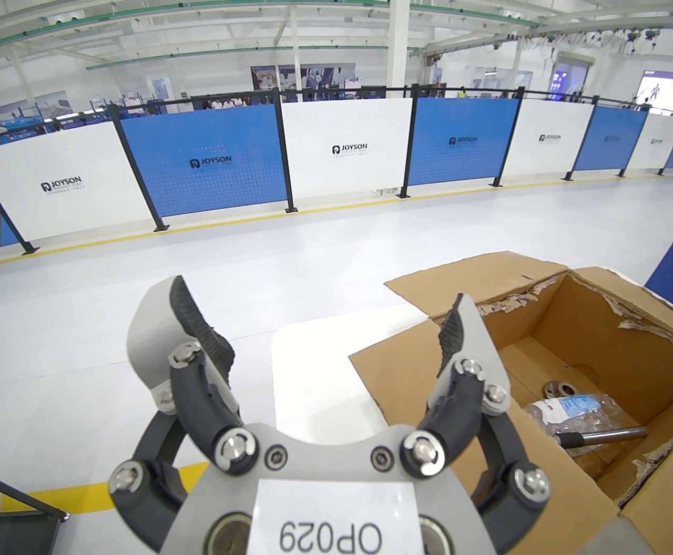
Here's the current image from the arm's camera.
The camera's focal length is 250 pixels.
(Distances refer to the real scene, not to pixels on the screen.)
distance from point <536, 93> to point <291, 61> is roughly 6.65 meters
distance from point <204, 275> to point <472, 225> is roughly 2.52 meters
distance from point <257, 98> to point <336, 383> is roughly 2.68 meters
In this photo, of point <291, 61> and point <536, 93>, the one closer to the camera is point <536, 93>.
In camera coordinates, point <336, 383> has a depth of 1.04 meters.
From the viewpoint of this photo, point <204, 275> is 1.85 meters away.
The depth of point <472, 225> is 2.49 meters.
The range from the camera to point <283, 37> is 6.51 meters.
